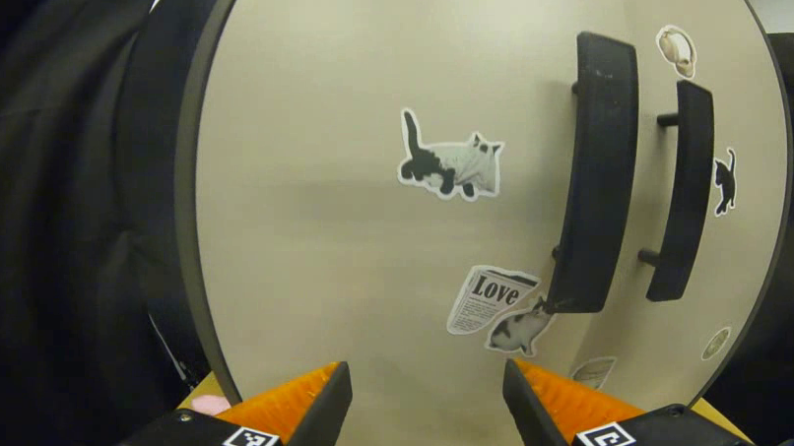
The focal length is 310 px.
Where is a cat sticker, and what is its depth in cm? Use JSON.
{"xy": [451, 168], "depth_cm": 15.9}
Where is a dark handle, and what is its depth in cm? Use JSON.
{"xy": [604, 154], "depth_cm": 11.7}
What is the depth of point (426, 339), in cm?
17.8
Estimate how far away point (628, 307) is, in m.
0.183
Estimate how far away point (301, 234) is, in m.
0.162
